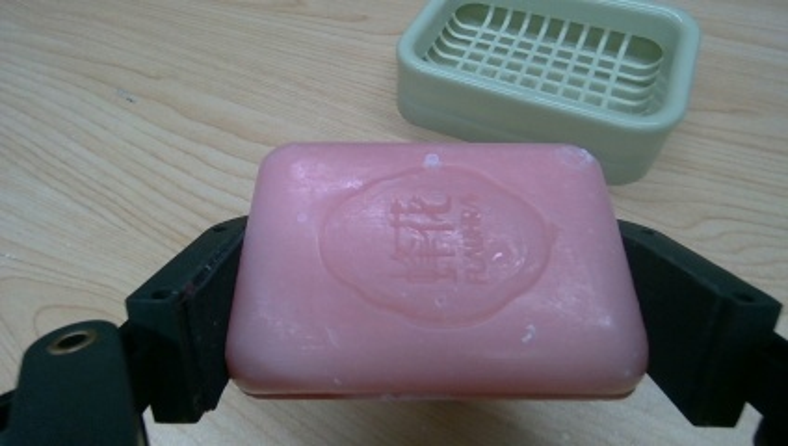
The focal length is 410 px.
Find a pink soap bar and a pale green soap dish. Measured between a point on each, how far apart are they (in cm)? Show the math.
Pink soap bar: pixel (437, 270), depth: about 7.2 cm
Pale green soap dish: pixel (547, 78), depth: about 19.5 cm
Offset in the image plane: about 10.3 cm
Depth offset = 19.5 - 7.2 = 12.3 cm
Total distance = sqrt(offset in the image plane^2 + depth offset^2) = sqrt(10.3^2 + 12.3^2) = 16.0 cm
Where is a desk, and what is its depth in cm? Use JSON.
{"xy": [140, 121], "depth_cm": 21.6}
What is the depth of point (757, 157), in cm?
17.8
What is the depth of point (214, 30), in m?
0.26
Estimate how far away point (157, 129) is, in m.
0.21
